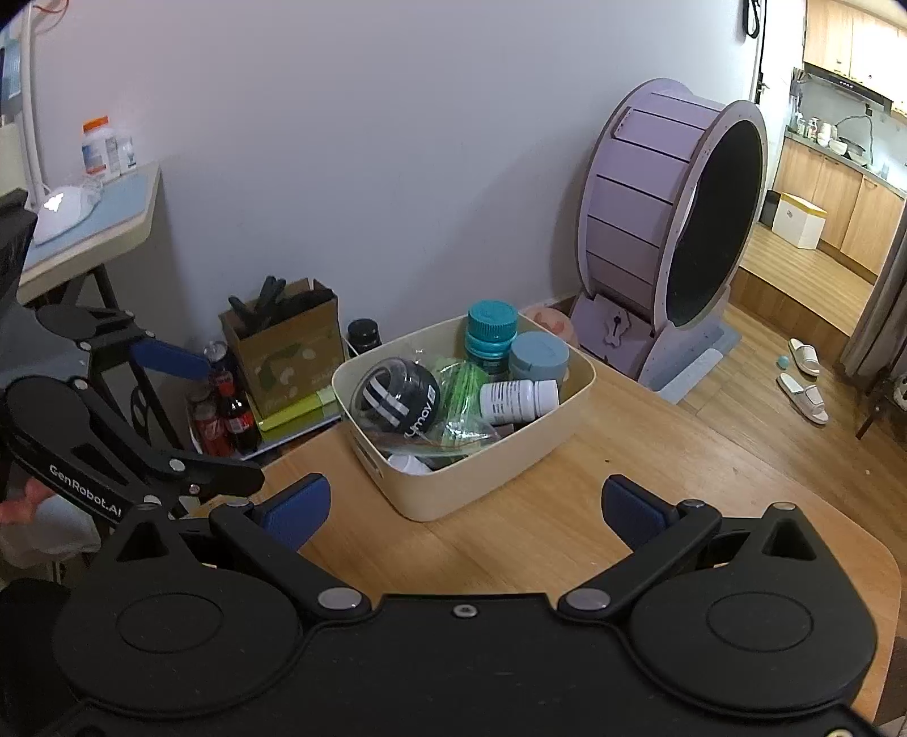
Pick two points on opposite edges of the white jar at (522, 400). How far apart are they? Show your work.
True size ≈ 6.0 cm
Opposite edges: (479, 405), (558, 397)
Apparent size = √((558 - 479)² + (405 - 397)²) = 79 px
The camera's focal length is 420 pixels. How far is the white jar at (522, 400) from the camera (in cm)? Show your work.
Depth = focal length · true size / apparent size = 420 · 6.0 / 79 = 31.9 cm
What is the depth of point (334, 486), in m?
0.32
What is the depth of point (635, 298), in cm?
107.2
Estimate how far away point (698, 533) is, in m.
0.07
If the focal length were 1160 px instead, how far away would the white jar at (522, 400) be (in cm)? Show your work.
Depth = focal length · true size / apparent size = 1160 · 6.0 / 79 = 88.1 cm
